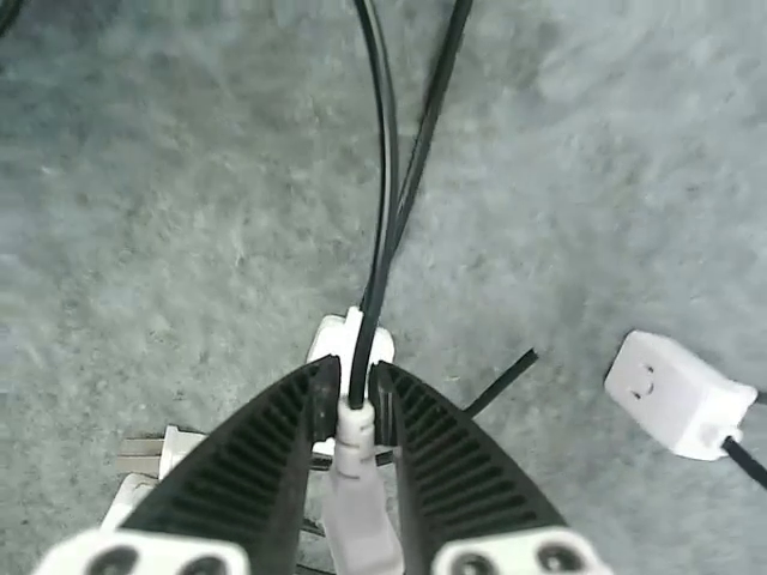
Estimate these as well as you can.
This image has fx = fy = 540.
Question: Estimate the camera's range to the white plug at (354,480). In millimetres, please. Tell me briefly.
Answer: In camera coordinates, the white plug at (354,480) has a depth of 128 millimetres.

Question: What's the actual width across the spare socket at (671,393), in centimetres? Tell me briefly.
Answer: Edge to edge, the spare socket at (671,393) spans 3.4 centimetres.

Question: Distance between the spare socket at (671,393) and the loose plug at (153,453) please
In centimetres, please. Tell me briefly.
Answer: Going straight from the spare socket at (671,393) to the loose plug at (153,453) covers 19.5 centimetres.

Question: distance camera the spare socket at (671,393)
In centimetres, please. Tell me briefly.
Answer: Along the camera's viewing axis, the spare socket at (671,393) is 19.5 centimetres out.

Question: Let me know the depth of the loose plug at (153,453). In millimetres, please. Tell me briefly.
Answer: In this image, the depth of the loose plug at (153,453) is roughly 209 millimetres.

